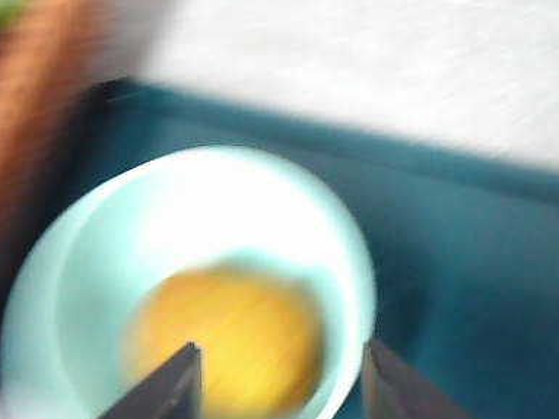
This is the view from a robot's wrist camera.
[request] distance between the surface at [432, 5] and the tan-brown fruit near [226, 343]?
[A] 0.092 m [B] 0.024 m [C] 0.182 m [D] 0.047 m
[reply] [C]
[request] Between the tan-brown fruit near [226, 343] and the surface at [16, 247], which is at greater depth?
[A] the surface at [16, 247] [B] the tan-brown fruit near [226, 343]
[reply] [A]
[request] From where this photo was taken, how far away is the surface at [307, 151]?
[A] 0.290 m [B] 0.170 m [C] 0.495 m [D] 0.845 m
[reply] [A]
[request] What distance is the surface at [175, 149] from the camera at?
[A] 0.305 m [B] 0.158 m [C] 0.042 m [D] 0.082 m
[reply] [A]
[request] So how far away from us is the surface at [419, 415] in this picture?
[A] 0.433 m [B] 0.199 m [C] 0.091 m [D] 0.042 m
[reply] [C]
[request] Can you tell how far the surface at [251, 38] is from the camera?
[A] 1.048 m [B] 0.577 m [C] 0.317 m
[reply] [C]
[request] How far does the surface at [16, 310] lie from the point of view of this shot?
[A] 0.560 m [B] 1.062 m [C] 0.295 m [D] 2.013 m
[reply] [C]
